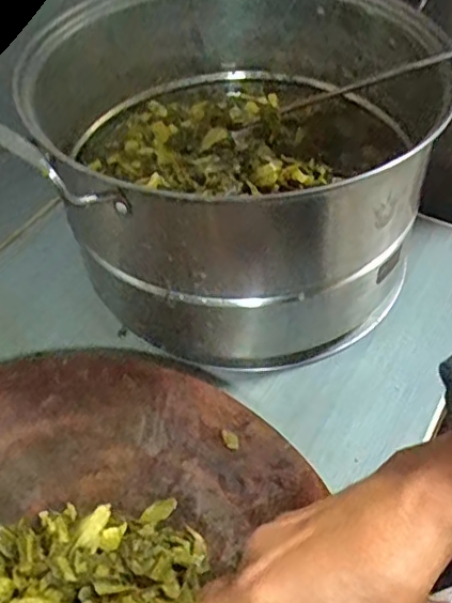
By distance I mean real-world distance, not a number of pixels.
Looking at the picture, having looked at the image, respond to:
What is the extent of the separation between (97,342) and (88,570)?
0.241m

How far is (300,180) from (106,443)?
0.263 meters

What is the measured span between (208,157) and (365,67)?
0.161 metres

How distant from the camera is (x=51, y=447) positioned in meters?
0.469

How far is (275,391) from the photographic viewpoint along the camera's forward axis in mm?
538

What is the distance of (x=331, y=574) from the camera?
0.824 feet

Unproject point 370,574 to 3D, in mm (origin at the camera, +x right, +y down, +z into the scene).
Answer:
(58, 110, 249)

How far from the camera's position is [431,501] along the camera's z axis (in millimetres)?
250

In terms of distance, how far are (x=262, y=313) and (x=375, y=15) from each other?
25.6cm

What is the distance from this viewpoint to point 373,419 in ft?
1.695

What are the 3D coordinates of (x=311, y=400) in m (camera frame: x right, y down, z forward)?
(0.072, 0.084, 0.531)

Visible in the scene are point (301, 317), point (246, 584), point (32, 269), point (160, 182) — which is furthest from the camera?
point (32, 269)

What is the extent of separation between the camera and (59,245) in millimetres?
610

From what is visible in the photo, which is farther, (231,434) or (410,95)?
(410,95)

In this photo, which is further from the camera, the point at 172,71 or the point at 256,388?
the point at 172,71

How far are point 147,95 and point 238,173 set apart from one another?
14.1cm

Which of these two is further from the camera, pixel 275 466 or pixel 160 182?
pixel 160 182

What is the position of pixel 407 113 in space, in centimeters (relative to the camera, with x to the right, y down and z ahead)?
(15.6, -16.1, 53.8)

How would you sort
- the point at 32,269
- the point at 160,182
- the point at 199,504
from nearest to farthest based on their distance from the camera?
1. the point at 199,504
2. the point at 160,182
3. the point at 32,269

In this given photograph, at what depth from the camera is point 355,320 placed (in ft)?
1.833

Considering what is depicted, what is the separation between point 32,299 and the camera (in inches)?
23.35

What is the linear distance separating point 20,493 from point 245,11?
0.437 m

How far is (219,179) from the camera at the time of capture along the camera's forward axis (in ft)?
1.778
